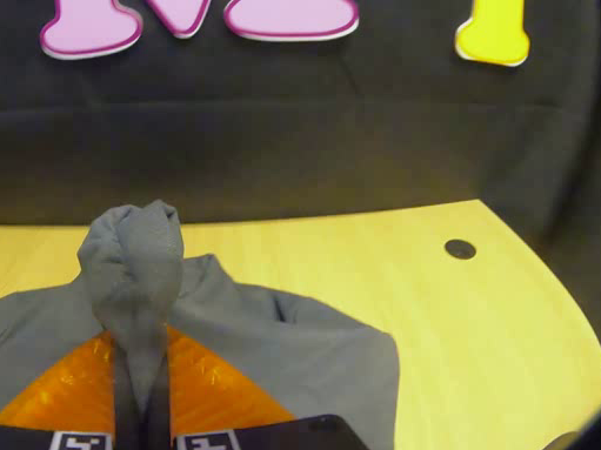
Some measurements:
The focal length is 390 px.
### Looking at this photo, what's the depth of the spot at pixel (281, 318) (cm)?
42.5 centimetres

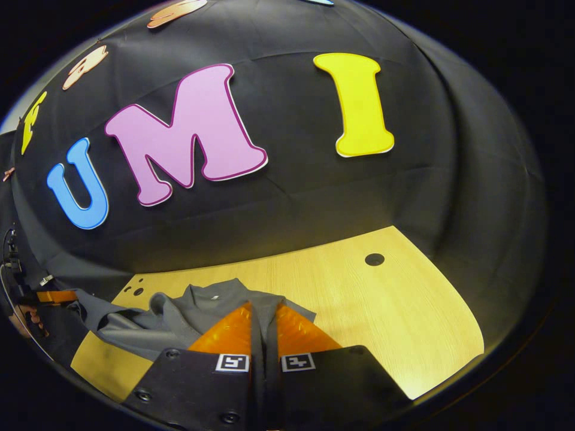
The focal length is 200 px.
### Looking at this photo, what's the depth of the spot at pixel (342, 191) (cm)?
47.6 centimetres

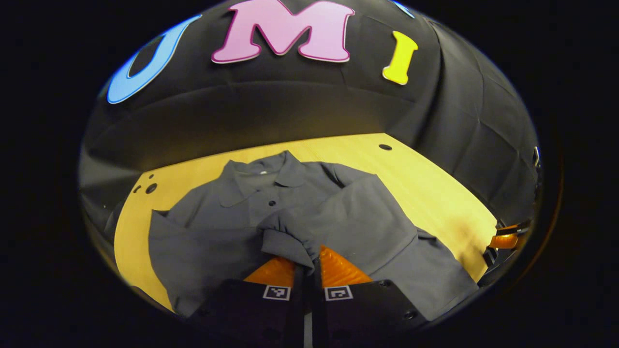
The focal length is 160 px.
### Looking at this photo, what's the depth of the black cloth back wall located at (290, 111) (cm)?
40.4 centimetres

